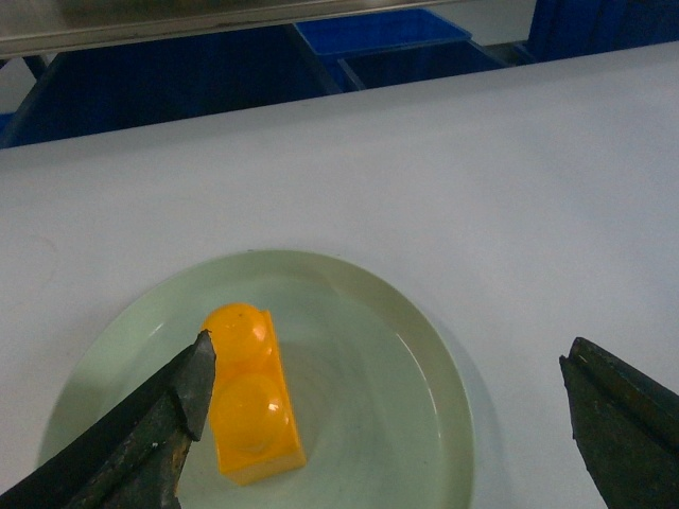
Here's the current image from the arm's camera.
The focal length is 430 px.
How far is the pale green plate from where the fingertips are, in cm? I estimate 11.9 centimetres.
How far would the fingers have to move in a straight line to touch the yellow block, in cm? 7.4 centimetres from the fingertips.
